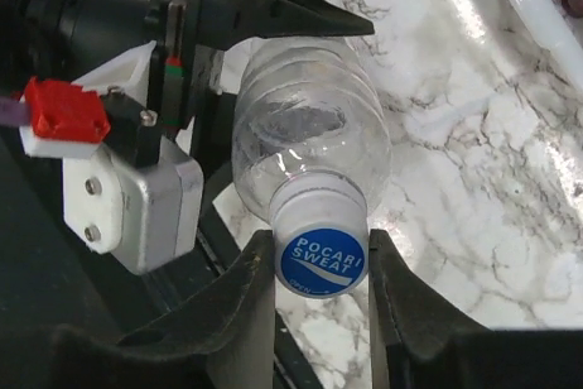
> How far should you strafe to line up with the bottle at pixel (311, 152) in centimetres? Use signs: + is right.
-0.6
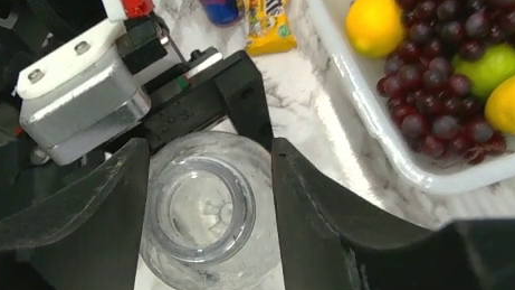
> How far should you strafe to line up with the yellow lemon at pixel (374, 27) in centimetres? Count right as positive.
15.2
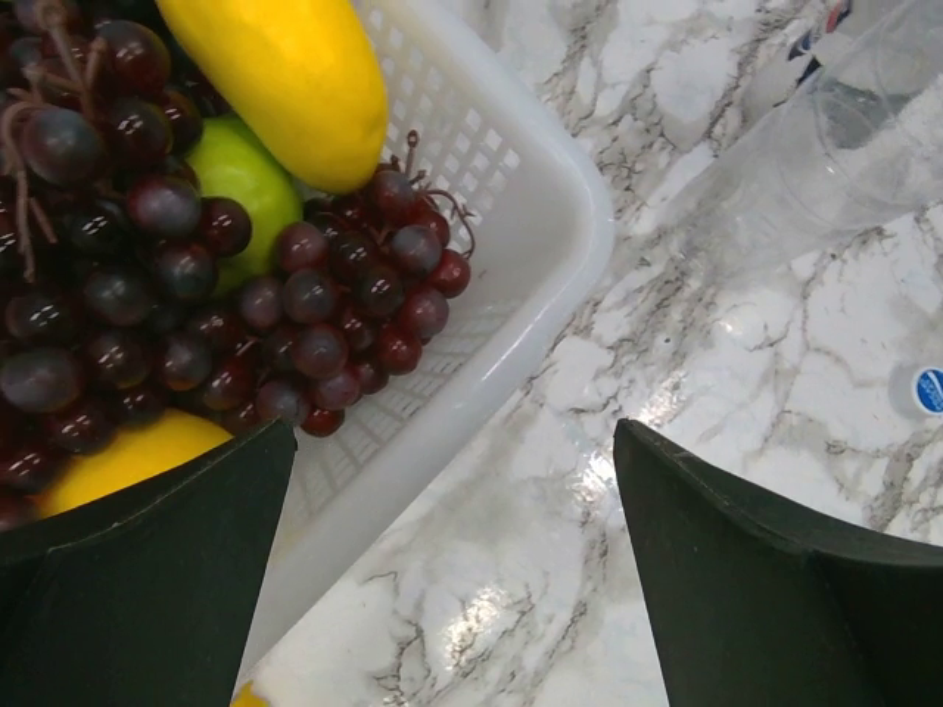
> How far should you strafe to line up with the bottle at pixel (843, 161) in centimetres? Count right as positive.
13.5
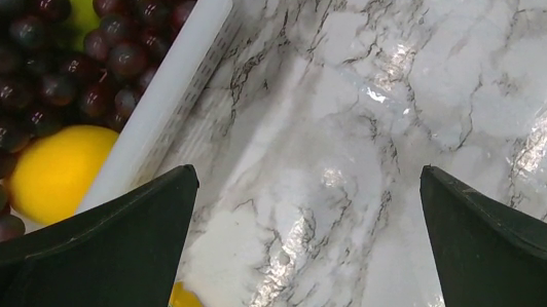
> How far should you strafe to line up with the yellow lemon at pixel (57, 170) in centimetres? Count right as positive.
-14.8
